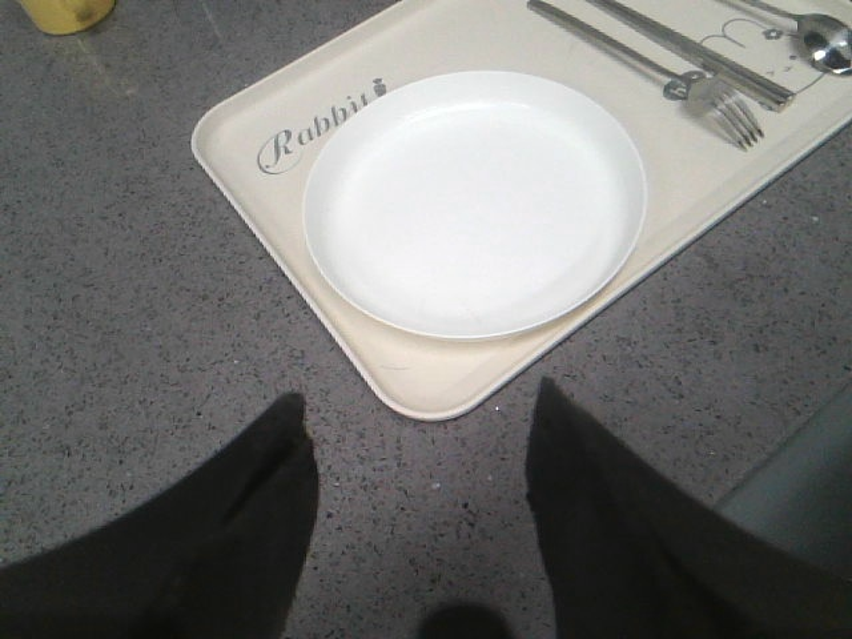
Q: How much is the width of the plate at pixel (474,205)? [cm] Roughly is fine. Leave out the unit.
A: 18
